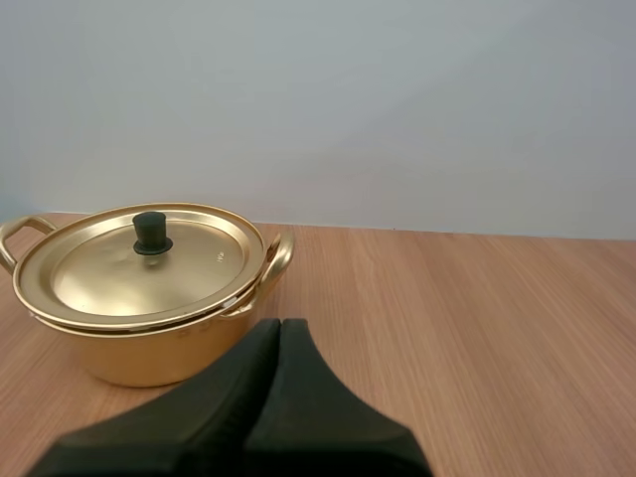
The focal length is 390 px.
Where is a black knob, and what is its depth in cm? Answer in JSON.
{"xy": [153, 242], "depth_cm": 27.6}
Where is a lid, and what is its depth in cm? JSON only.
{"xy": [137, 267], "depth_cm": 26.4}
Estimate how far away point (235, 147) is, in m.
0.455
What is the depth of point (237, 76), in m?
0.414
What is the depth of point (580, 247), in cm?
50.9
